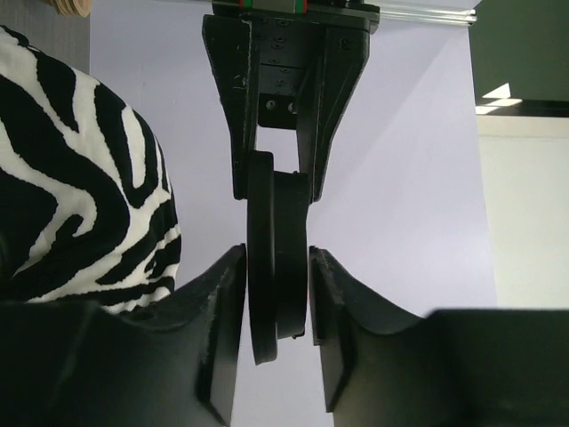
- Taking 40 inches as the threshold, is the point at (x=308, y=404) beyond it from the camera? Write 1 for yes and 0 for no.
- 0
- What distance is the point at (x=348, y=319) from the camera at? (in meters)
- 0.075 meters.
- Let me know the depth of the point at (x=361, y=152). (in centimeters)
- 82.3 centimeters.
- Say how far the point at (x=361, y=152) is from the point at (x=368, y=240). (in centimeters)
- 20.8 centimeters.
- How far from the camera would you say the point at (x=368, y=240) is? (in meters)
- 0.803 meters.
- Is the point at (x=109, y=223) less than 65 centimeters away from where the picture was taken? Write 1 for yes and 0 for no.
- 1
